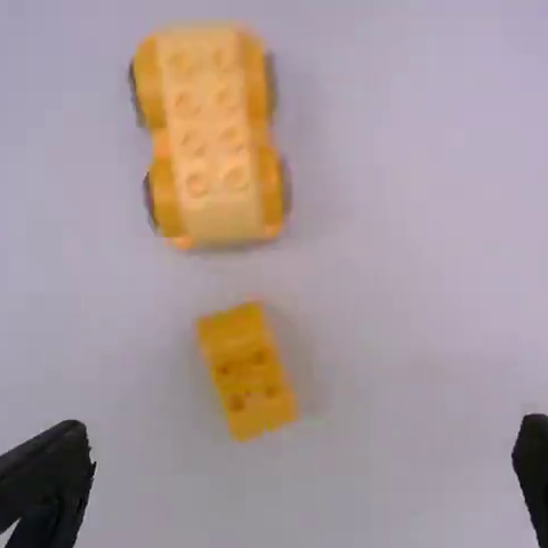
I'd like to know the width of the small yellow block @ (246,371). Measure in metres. About 0.031 metres across.
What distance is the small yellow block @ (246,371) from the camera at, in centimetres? It's roughly 20.2 centimetres from the lens.
